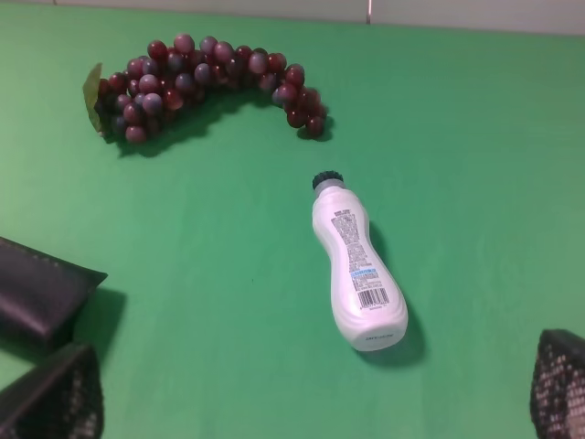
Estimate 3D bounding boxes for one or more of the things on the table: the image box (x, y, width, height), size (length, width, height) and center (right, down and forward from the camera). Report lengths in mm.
1. white plastic bottle: [313, 171, 95, 180]; [146, 45, 37]; [42, 27, 412] mm

